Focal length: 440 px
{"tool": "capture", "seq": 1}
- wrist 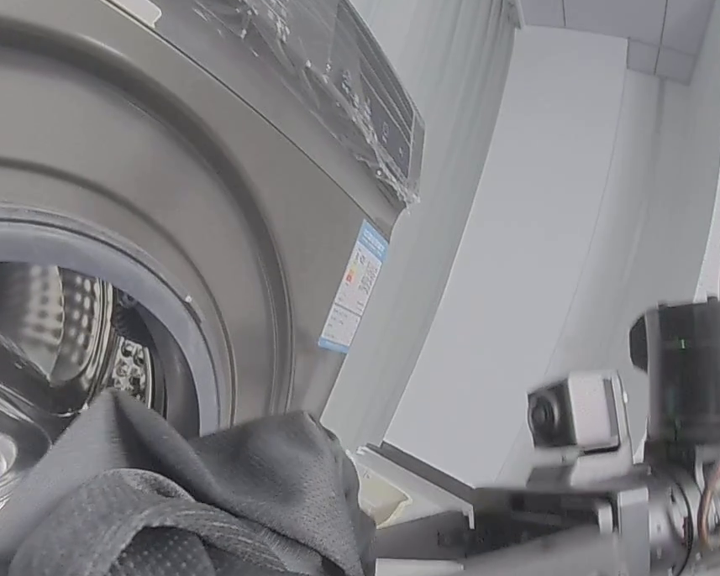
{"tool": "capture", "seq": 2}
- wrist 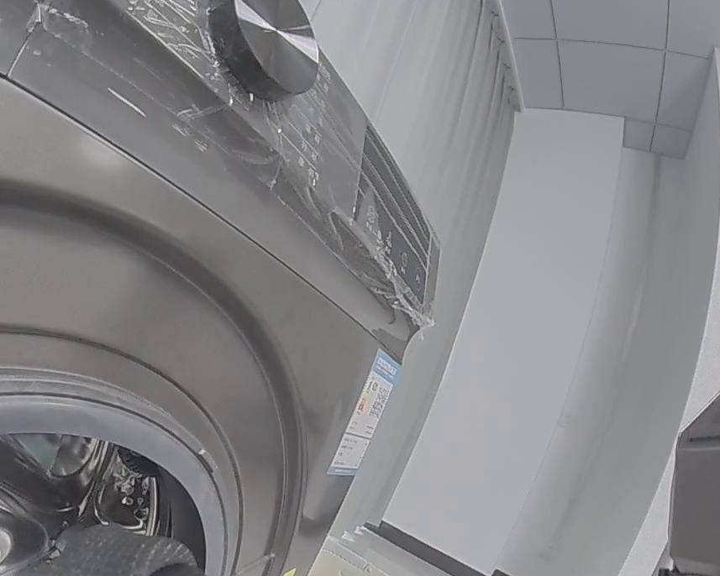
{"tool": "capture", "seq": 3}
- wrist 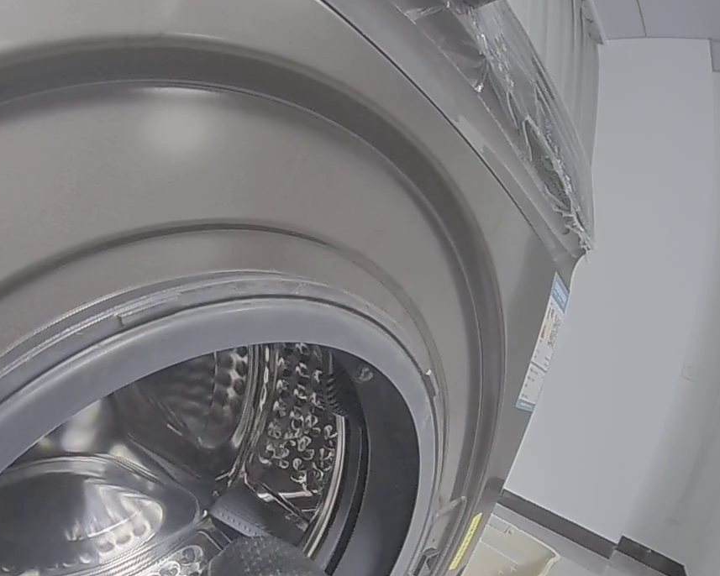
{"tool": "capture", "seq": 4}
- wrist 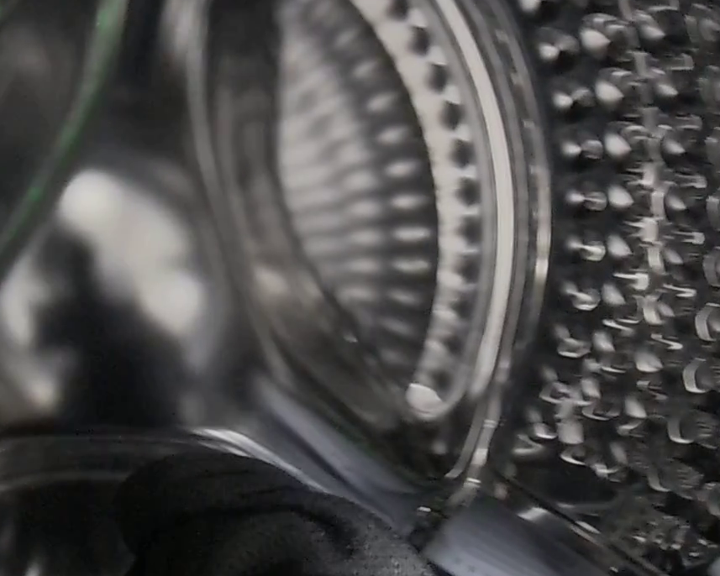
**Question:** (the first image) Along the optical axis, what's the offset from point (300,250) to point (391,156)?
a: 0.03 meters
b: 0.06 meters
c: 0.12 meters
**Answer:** b

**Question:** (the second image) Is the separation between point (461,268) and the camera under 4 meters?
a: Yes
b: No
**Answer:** a

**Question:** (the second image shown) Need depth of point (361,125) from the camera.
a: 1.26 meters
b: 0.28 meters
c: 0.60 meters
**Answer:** b

